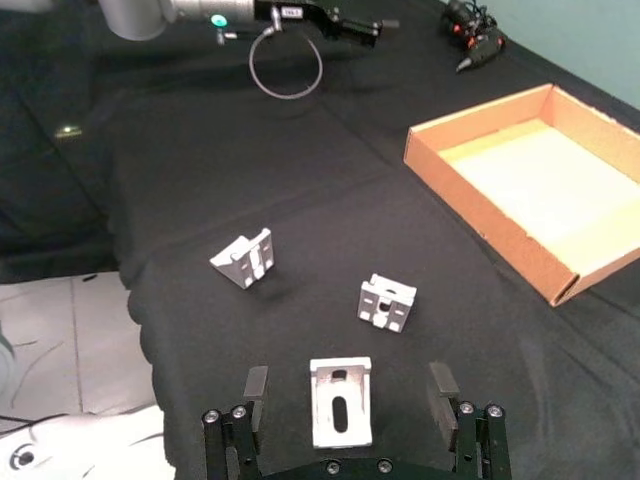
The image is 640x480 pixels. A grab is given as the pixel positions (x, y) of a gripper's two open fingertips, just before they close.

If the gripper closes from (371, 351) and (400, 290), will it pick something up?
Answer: Yes

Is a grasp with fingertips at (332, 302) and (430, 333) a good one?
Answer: Yes

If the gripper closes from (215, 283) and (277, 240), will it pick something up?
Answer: Yes

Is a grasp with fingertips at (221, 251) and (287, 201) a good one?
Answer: No

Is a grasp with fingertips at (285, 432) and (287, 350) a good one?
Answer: No

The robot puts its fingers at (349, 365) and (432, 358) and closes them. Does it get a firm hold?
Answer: No

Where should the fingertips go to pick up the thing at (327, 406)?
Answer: [[294, 411], [385, 407]]

